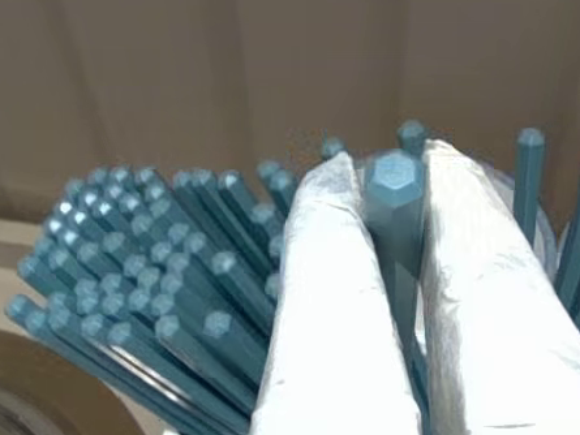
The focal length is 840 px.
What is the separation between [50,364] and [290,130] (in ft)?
0.606

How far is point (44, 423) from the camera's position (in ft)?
1.406

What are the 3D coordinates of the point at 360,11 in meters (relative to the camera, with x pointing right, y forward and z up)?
(0.028, 0.331, 0.082)

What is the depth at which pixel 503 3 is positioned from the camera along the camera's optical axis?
12.37 inches

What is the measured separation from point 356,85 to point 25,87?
16.3 centimetres

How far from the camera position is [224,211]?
0.237 metres

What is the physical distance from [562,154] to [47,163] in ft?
0.868

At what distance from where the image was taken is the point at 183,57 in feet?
1.223

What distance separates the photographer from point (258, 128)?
15.61 inches

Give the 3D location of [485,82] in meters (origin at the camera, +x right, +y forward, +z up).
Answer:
(0.081, 0.345, 0.056)

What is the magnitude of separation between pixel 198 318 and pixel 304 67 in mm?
172

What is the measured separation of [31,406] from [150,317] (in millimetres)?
245

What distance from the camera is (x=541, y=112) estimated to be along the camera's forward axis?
351mm

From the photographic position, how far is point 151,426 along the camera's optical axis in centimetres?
42.7

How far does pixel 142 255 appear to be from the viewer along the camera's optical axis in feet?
0.764

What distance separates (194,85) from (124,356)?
186mm

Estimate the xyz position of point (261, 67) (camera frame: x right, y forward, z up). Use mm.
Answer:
(-12, 367, 65)

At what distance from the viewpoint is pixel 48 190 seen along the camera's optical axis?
47.5 centimetres
